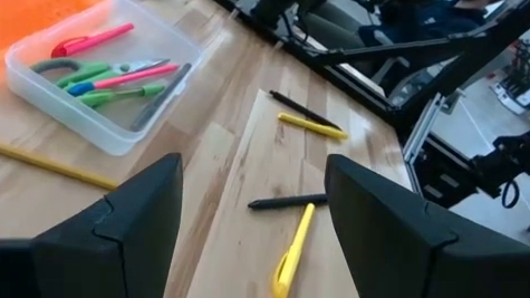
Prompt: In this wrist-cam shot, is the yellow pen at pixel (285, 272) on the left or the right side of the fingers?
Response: right

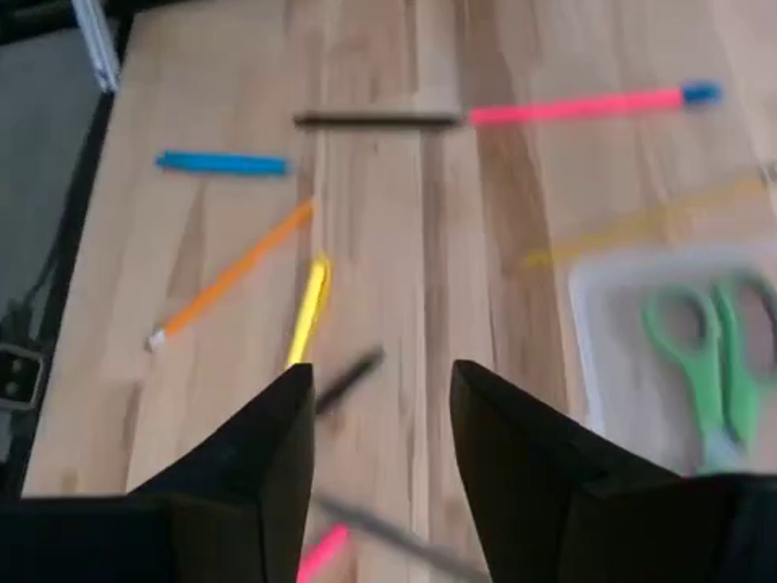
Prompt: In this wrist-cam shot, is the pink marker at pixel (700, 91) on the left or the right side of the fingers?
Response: right

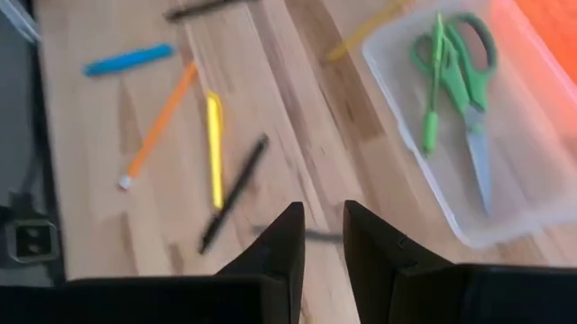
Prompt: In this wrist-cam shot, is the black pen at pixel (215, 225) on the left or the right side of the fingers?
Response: left

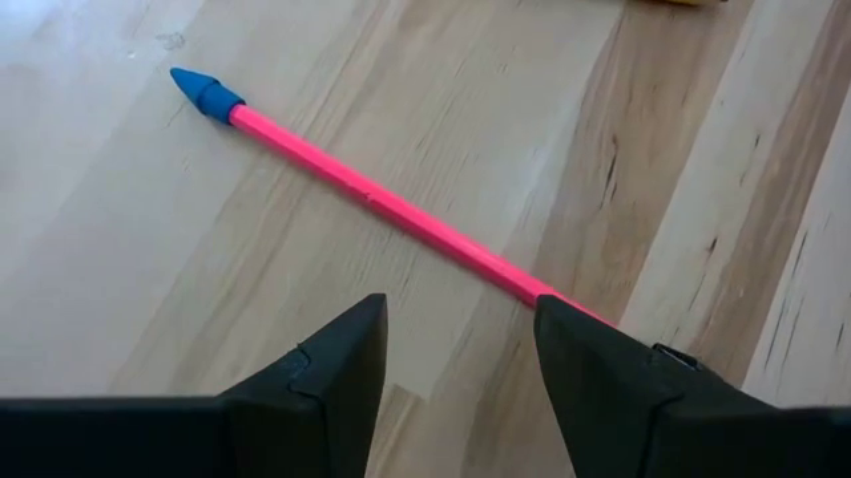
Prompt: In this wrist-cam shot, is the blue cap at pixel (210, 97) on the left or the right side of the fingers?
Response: left

